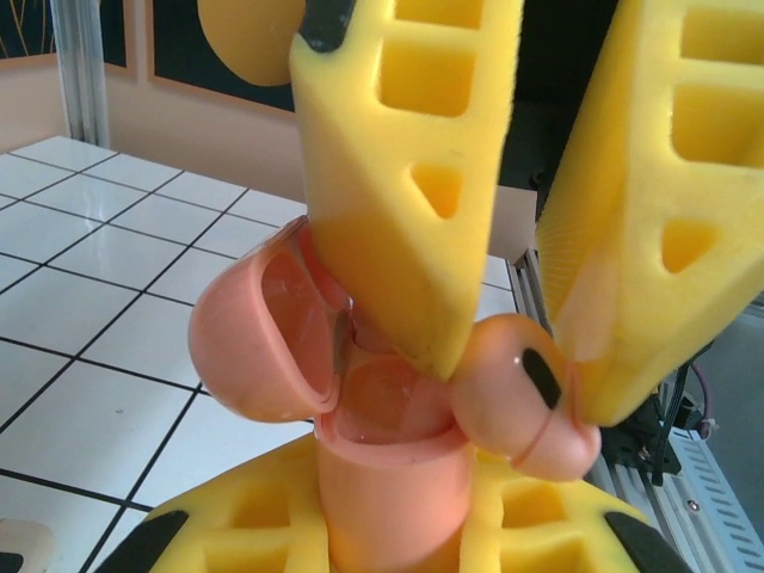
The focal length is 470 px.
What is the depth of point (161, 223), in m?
0.567
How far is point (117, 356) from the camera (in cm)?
38.5
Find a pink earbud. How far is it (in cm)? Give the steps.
Position in the image: (525, 404)
Edges: (477, 324), (555, 480)
Size in pixels = sqrt((555 - 477)^2 + (480 - 324)^2) = 174 px
Real size: about 2.0 cm
Distance = focal length * real size / size in pixels = 470 * 2.0 / 174 = 5.4 cm
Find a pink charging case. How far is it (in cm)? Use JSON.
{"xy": [384, 507], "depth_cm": 5.5}
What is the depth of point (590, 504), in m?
0.064
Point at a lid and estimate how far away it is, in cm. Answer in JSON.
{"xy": [254, 347], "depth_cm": 5.2}
